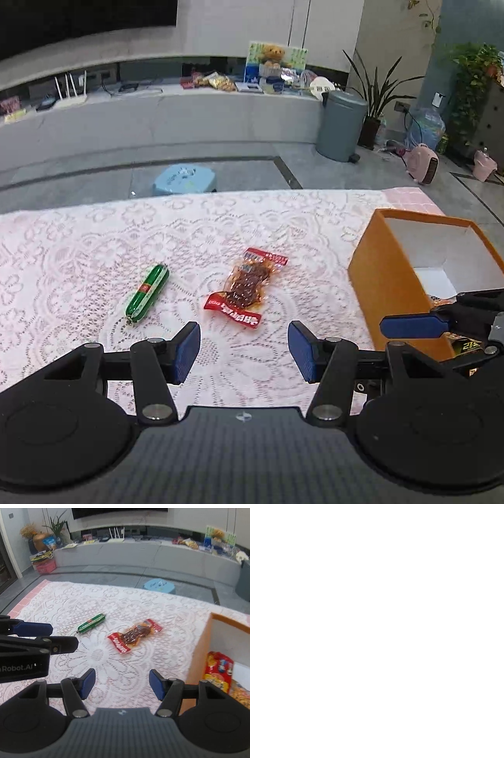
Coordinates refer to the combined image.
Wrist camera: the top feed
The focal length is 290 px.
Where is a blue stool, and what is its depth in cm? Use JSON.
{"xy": [185, 178], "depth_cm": 99.1}
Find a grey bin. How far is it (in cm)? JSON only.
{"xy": [341, 124], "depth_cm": 141.4}
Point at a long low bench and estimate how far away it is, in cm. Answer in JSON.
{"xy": [133, 112], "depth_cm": 132.2}
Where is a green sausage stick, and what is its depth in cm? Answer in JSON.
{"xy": [147, 293], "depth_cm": 31.1}
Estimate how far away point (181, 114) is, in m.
1.40
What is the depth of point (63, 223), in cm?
39.4
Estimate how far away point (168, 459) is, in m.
0.05
